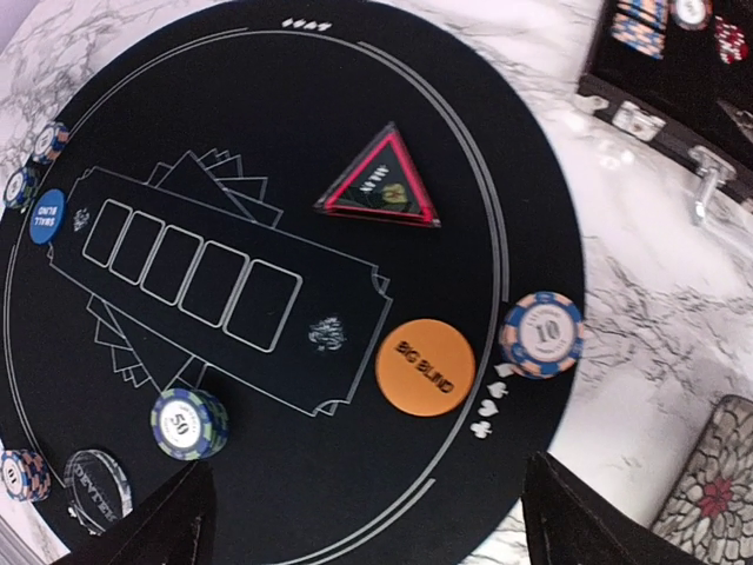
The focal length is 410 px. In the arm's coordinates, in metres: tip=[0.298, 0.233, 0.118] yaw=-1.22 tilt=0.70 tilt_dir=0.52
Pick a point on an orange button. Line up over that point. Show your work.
Orange button: at (425, 359)
Spot straight below the gripper: (397, 430)
Error right in the picture ~ 0.014 m
Error up in the picture ~ 0.036 m
Picture right, in the arm's axes = (cos(yaw), sin(yaw)) = (cos(-1.22), sin(-1.22)) = (0.344, -0.939)
Picture up, in the arm's axes = (-sin(yaw), cos(yaw)) = (0.939, 0.344)
Move = error right * picture right + error up * picture up = 0.014 * (0.344, -0.939) + 0.036 * (0.939, 0.344) = (0.039, -0.001) m
Target = tip + move = (0.298, 0.233) + (0.039, -0.001) = (0.337, 0.232) m
Length of the move = sqrt(0.039**2 + (-0.001)**2) = 0.039 m
Lined up to begin with (within 0.02 m)? 0.039 >= 0.02, so no
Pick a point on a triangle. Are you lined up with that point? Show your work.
Triangle: at (380, 187)
Spot straight below the gripper: (397, 430)
Error right in the picture ~ -0.006 m
Error up in the picture ~ 0.129 m
Picture right, in the arm's axes = (cos(yaw), sin(yaw)) = (cos(-1.22), sin(-1.22)) = (0.344, -0.939)
Picture up, in the arm's axes = (-sin(yaw), cos(yaw)) = (0.939, 0.344)
Move = error right * picture right + error up * picture up = -0.006 * (0.344, -0.939) + 0.129 * (0.939, 0.344) = (0.119, 0.050) m
Target = tip + move = (0.298, 0.233) + (0.119, 0.050) = (0.417, 0.283) m
Length of the move = sqrt(0.119**2 + 0.050**2) = 0.129 m
Lined up (within 0.02 m)? 0.129 >= 0.02, so no
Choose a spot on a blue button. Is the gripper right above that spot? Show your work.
Blue button: at (48, 212)
Spot straight below the gripper: (397, 430)
Error right in the picture ~ -0.283 m
Error up in the picture ~ 0.147 m
Picture right, in the arm's axes = (cos(yaw), sin(yaw)) = (cos(-1.22), sin(-1.22)) = (0.344, -0.939)
Picture up, in the arm's axes = (-sin(yaw), cos(yaw)) = (0.939, 0.344)
Move = error right * picture right + error up * picture up = -0.283 * (0.344, -0.939) + 0.147 * (0.939, 0.344) = (0.041, 0.316) m
Target = tip + move = (0.298, 0.233) + (0.041, 0.316) = (0.339, 0.549) m
Length of the move = sqrt(0.041**2 + 0.316**2) = 0.319 m
Lined up (within 0.02 m)? 0.319 >= 0.02, so no
